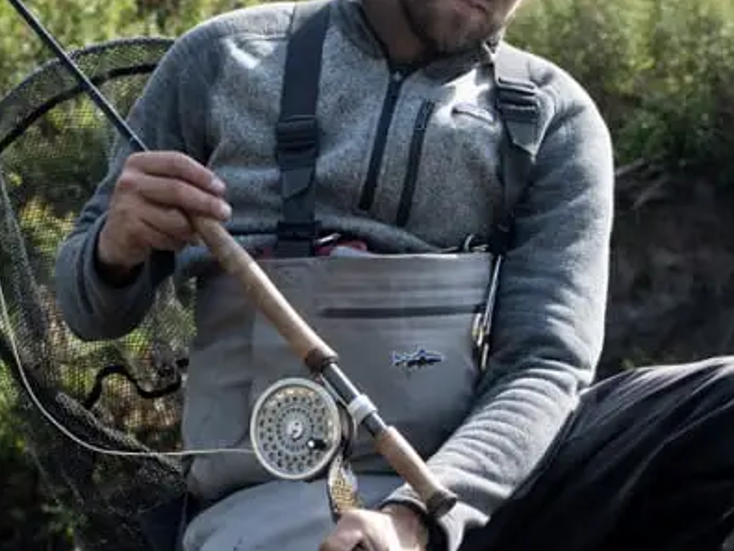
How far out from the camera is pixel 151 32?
1106 cm

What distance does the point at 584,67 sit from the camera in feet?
34.7

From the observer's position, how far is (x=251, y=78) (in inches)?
165

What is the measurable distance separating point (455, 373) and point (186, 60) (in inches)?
32.0

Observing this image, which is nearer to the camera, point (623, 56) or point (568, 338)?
point (568, 338)

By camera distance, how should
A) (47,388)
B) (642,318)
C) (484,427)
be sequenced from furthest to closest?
(642,318)
(47,388)
(484,427)

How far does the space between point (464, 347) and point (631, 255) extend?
6268mm

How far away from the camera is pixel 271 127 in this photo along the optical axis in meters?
4.17

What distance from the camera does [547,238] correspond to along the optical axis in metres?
4.18

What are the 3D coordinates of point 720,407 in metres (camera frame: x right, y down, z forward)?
(0.67, 0.25, 4.15)

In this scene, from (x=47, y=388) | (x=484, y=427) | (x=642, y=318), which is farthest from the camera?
(x=642, y=318)

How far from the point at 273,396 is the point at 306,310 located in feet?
0.74

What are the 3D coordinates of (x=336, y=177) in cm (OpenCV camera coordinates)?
(-6, -18, 412)

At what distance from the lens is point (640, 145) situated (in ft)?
33.5

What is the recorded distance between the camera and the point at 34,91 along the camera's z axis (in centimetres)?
478

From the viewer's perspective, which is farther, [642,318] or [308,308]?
[642,318]

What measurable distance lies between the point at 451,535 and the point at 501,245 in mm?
774

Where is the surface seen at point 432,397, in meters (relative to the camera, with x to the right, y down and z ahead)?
(0.12, 0.23, 4.05)

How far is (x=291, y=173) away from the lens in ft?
13.4

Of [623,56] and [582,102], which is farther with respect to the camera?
[623,56]

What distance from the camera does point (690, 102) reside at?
10.3m

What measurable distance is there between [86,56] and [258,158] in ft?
2.56

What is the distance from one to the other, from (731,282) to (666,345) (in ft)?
1.44
